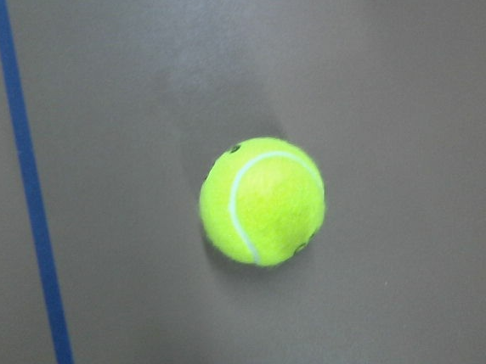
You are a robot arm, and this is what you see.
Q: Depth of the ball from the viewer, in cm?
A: 19.0
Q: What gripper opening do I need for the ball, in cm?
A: 6.7
